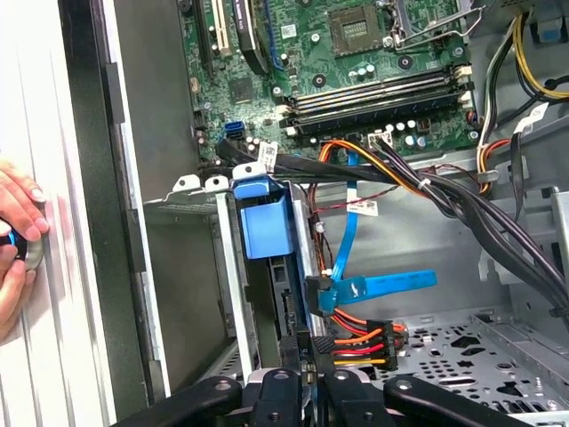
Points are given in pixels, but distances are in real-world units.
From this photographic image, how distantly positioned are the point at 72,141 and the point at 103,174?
0.251m

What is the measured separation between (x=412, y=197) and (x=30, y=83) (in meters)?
0.420

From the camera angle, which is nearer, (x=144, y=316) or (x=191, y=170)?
(x=144, y=316)

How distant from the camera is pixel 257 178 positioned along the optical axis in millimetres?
179

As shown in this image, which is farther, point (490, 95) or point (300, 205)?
point (490, 95)

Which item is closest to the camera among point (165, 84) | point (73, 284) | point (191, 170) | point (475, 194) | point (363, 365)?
point (363, 365)

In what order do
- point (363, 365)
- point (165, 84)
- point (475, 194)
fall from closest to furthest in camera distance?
point (363, 365), point (475, 194), point (165, 84)

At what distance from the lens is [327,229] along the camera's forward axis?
0.328m

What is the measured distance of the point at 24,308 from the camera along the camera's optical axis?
382 mm

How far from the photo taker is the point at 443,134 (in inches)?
11.69

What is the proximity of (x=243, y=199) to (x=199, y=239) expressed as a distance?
0.141m

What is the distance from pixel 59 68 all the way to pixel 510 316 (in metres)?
0.505

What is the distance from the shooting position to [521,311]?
277mm

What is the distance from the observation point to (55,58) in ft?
1.243

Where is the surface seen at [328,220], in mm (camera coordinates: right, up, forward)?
(43, -3, 328)

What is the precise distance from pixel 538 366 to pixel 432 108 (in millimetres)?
202

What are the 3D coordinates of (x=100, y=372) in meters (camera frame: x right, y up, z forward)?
(-0.191, -0.162, 0.367)

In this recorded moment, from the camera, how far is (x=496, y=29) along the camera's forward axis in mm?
294

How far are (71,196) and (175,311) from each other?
0.225 m

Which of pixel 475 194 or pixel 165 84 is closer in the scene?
pixel 475 194

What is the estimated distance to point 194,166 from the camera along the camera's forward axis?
0.991 ft

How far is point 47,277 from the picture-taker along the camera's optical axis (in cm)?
37.7

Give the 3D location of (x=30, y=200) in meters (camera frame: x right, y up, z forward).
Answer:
(-0.265, 0.018, 0.368)
